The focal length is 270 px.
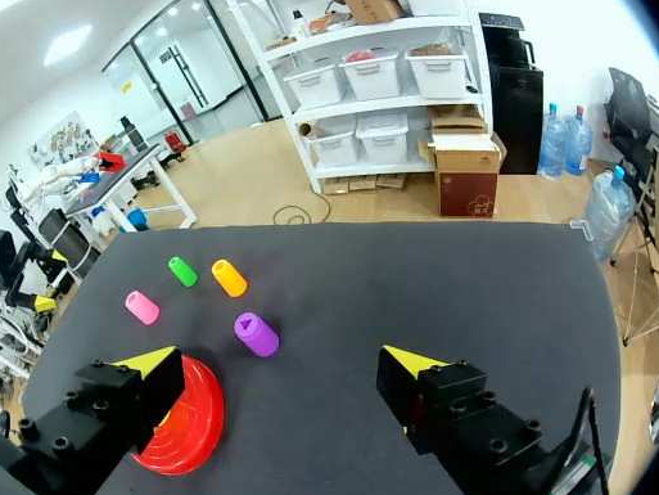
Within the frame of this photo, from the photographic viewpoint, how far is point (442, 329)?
271 mm

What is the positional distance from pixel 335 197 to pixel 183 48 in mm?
3653

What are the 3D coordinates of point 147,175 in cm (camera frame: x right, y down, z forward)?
(-261.7, -109.7, 322.2)

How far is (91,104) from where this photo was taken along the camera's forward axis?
8.664 feet

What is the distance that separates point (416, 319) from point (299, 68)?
163.9cm

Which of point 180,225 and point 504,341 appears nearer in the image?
point 504,341

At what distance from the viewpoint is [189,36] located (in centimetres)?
276.0

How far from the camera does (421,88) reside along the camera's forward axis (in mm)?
1114

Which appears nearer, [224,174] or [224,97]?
[224,174]

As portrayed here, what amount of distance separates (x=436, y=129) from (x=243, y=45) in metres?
3.237

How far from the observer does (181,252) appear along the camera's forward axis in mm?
506

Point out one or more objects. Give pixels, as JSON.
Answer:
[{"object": "thin black cable", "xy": [595, 442]}]

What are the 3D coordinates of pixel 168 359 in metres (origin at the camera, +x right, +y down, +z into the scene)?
(-0.059, 0.042, 0.082)

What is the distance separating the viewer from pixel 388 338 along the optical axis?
0.930 feet

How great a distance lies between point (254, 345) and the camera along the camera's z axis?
287 millimetres

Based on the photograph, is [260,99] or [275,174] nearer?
[275,174]

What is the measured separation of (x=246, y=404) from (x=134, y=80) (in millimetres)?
5032

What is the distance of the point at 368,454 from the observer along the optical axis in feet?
0.661
